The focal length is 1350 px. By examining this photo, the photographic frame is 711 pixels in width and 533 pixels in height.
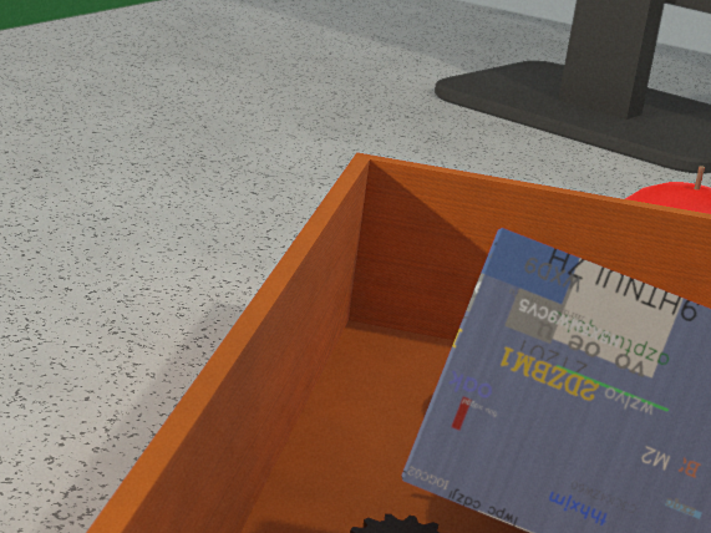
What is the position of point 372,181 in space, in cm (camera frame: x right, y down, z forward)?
(0.7, -3.5, 55.1)

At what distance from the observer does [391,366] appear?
1.761 ft

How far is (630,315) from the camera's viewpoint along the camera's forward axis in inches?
12.40

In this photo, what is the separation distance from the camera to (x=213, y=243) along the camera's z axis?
25.48 inches

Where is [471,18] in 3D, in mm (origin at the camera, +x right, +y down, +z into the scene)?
(110, -236, 1279)

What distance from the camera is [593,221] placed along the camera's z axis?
21.23 inches

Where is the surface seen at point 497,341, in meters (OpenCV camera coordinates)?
(0.034, 0.018, 0.318)

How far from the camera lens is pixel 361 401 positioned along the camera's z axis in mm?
506

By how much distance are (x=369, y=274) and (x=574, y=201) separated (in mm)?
91

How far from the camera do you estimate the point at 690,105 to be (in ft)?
3.300

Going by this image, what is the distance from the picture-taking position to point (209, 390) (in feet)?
1.126

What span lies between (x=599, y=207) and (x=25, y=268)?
0.816ft

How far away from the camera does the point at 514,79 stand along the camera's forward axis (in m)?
1.013

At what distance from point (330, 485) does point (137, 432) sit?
0.238ft

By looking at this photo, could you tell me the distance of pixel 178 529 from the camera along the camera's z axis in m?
0.331

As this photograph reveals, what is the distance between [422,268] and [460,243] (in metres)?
0.019
